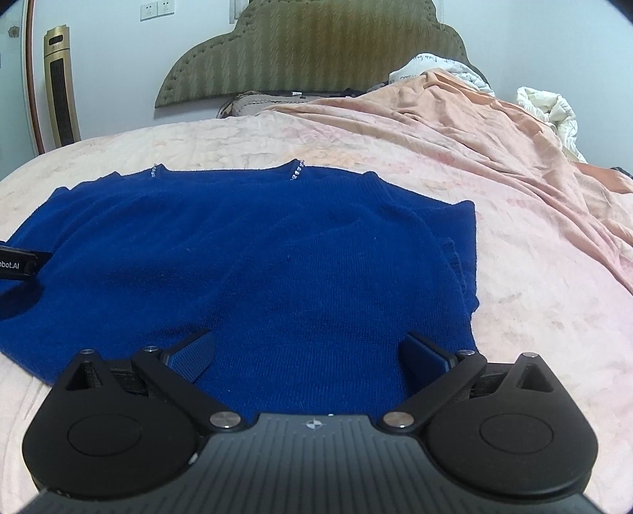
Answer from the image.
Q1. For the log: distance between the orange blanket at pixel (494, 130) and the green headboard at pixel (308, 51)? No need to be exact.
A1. 111 centimetres.

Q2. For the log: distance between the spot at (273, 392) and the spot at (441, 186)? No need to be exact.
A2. 27 centimetres.

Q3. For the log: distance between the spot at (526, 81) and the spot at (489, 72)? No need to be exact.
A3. 29 centimetres.

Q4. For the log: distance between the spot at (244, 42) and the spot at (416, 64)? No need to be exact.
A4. 88 centimetres.

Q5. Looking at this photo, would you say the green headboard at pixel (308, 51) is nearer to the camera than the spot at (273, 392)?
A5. No.

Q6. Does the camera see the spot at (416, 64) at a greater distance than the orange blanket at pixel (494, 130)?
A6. Yes.

